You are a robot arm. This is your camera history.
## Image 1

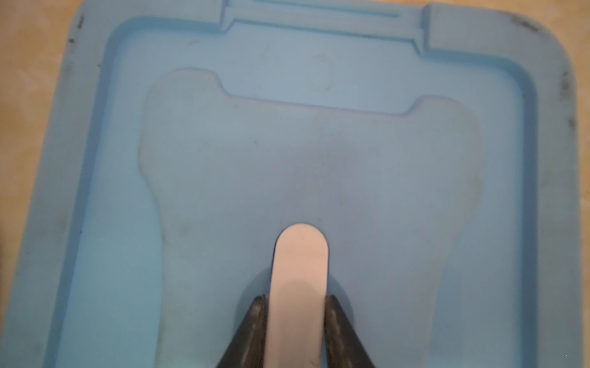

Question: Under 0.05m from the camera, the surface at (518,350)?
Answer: No.

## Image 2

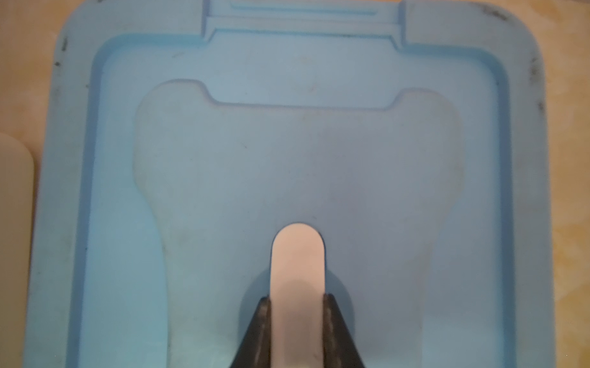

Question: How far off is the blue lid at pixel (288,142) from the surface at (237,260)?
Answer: Roughly 0.057m in a straight line.

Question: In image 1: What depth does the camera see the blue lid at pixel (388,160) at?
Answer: It's roughly 0.099m from the lens.

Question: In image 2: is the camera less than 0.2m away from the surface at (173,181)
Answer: Yes.

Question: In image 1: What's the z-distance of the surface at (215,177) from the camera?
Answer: That's 0.097m.

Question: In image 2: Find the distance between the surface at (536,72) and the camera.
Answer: 0.111m.

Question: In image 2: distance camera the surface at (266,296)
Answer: Maybe 0.097m.

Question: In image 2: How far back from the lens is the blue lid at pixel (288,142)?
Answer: Its depth is about 0.105m.

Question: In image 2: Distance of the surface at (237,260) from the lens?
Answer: Around 0.099m.

